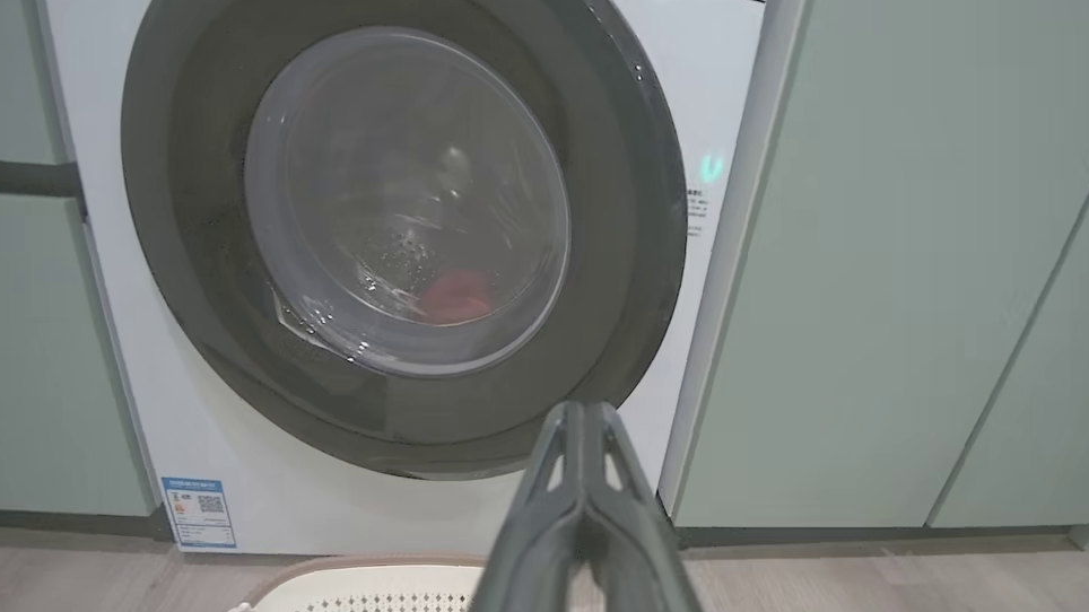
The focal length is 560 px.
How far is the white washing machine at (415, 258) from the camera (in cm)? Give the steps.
Actual span ≈ 61.5 cm
Edges: (96, 258), (708, 258)
Span in the image = 708 - 96 = 612 px
Distance = focal length × actual span / span in the image = 560 × 61.5 / 612 = 56.3 cm
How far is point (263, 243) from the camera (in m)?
0.551
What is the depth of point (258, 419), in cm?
63.2
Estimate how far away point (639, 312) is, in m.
0.550
